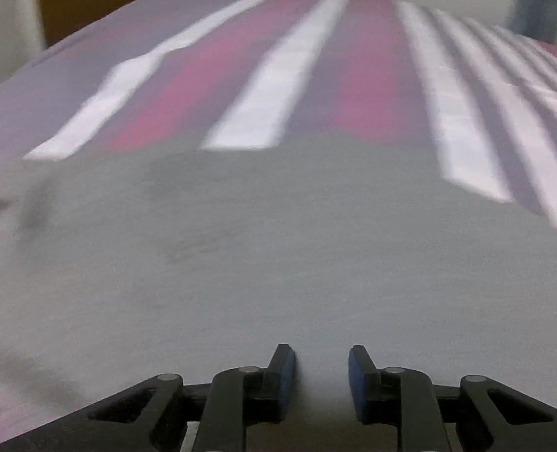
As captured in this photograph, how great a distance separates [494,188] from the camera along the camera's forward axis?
26.0cm

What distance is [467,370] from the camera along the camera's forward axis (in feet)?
0.489

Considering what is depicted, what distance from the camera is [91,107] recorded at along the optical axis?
1.195ft

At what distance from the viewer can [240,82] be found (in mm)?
381

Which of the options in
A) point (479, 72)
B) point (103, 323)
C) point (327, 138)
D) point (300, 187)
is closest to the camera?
point (103, 323)

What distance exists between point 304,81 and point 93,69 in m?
0.319

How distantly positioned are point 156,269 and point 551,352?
22.5cm

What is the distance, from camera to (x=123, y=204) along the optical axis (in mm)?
231

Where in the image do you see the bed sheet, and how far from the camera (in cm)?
[273, 86], 37.2 cm

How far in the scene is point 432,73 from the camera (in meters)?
0.437

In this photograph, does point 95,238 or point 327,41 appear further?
point 327,41

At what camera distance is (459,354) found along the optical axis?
0.155 metres

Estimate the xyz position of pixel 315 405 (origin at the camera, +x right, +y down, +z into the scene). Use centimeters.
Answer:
(1.3, 7.0, 13.1)

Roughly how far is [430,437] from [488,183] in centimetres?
26.1

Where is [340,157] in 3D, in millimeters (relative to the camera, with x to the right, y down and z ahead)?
(43, -49, 254)

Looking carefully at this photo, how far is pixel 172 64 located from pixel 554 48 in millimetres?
1152

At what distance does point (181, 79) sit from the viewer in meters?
0.395

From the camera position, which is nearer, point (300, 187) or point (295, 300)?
point (295, 300)
